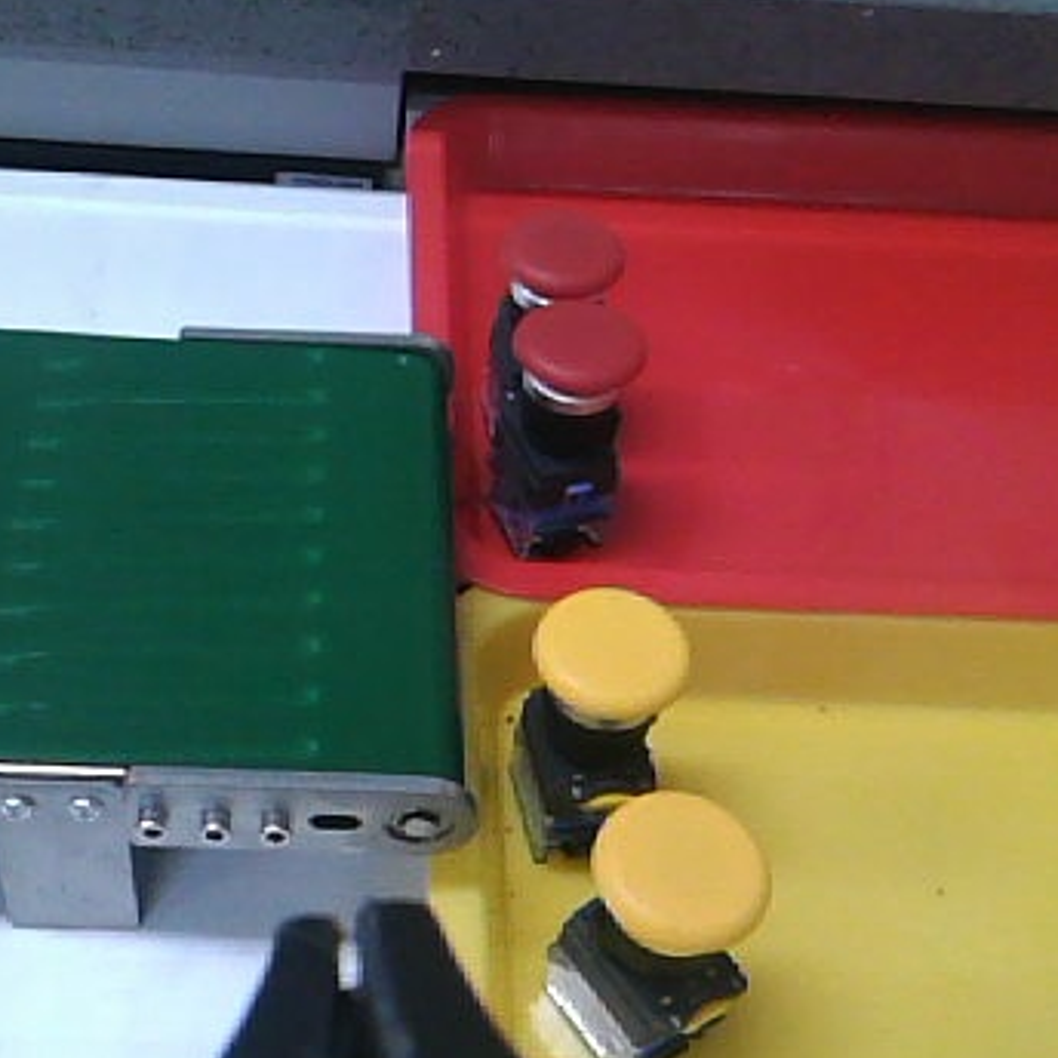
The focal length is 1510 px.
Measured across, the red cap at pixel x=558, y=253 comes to 3.6 cm.
